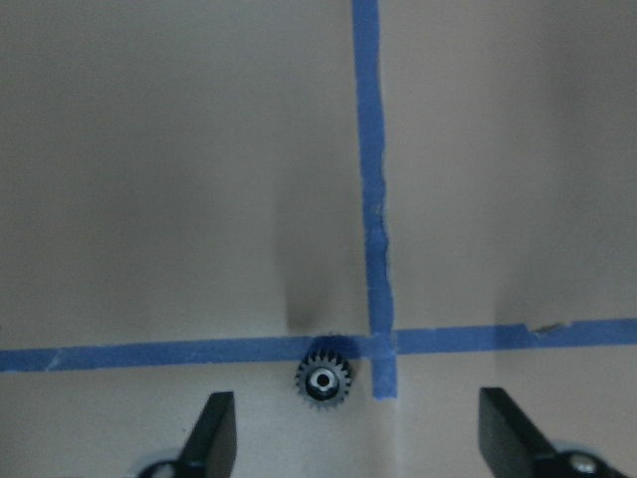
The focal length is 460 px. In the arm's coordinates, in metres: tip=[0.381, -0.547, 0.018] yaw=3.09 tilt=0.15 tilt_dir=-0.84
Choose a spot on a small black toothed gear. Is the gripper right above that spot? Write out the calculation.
Small black toothed gear: pixel (324, 378)
Where the gripper would land: (356, 382)
Offset right in the picture ≈ -0.013 m
Offset up in the picture ≈ 0.002 m
Picture right, in the arm's axes = (cos(yaw), sin(yaw)) = (cos(3.09), sin(3.09)) = (-0.999, 0.052)
Picture up, in the arm's axes = (-sin(yaw), cos(yaw)) = (-0.052, -0.999)
Move = offset right · picture right + offset up · picture up = -0.013 · (-0.999, 0.052) + 0.002 · (-0.052, -0.999) = (0.013, -0.003) m
New position = tip + move = (0.381, -0.547) + (0.013, -0.003) = (0.394, -0.550) m
Length of the move = √(0.013² + (-0.003)²) = 0.013 m
Lined up (within 0.02 m)? 0.013 < 0.02, so yes
